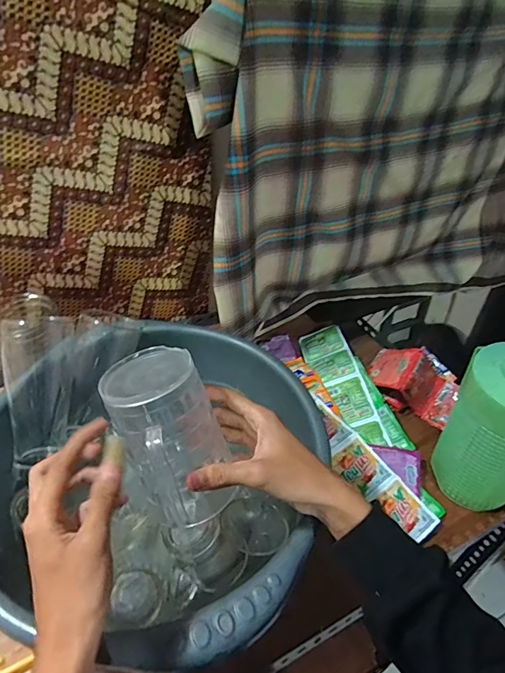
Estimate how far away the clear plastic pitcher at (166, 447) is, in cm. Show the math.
Edge pixels: (136, 352), (205, 522)
Real size ≈ 15.4 cm
Size in the image = √((205 - 136)² + (522 - 352)²) = 183 px
Focal length ≈ 440 px
Depth = focal length × real size / size in the image = 440 × 15.4 / 183 = 37.0 cm
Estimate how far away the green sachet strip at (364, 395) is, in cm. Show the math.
Edge pixels: (314, 331), (389, 446)
Real size ≈ 21.0 cm
Size in the image = √((389 - 314)² + (446 - 331)²) = 137 px
Depth = focal length × real size / size in the image = 440 × 21.0 / 137 = 67.4 cm
